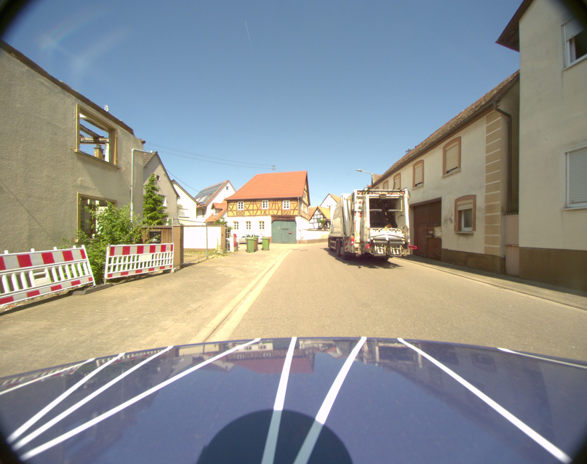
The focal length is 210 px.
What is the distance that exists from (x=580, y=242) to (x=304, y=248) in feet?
56.6

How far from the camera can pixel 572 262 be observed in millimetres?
5337

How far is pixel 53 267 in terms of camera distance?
4.60 meters

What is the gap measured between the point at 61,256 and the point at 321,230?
93.6 feet

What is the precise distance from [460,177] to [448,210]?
5.15 ft

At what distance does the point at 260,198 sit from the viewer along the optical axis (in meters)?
29.5

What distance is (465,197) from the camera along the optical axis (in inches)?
346

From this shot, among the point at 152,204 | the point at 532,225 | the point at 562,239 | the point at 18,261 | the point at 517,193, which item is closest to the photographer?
the point at 18,261

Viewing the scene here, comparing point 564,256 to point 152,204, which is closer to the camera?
point 564,256

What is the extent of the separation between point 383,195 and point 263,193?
79.3 ft

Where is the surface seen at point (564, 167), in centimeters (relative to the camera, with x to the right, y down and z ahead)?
(718, -178, 547)

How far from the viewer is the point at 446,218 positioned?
9.95 metres

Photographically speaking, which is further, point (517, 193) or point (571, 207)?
point (517, 193)

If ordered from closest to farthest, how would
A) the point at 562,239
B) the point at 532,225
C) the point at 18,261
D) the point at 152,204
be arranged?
1. the point at 18,261
2. the point at 562,239
3. the point at 532,225
4. the point at 152,204

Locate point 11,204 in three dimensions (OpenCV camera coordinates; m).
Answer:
(-6.18, -0.65, 4.50)

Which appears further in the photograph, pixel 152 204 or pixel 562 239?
pixel 152 204

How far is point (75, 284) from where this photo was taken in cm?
544

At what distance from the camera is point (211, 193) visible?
42.4 meters

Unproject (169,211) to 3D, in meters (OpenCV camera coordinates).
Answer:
(-12.33, -2.27, 20.30)

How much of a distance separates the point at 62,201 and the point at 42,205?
475mm

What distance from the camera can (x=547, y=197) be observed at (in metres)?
5.82

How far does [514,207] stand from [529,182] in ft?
5.04

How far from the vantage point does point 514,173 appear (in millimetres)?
7378
